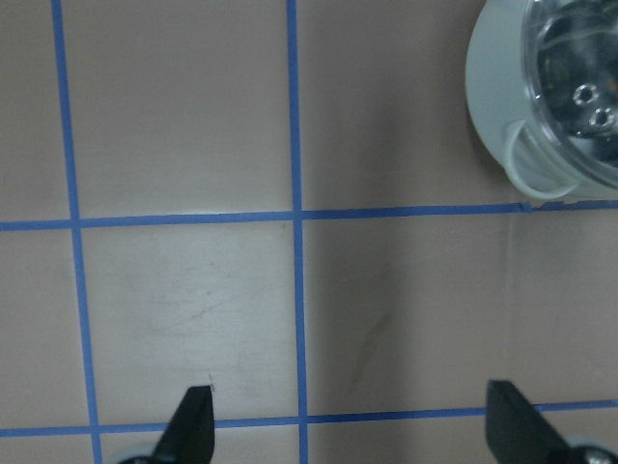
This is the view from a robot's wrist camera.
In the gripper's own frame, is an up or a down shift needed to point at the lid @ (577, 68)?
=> It's up.
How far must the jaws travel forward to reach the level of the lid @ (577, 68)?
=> Still 264 millimetres.
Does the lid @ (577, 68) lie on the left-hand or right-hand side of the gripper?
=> My answer: right.
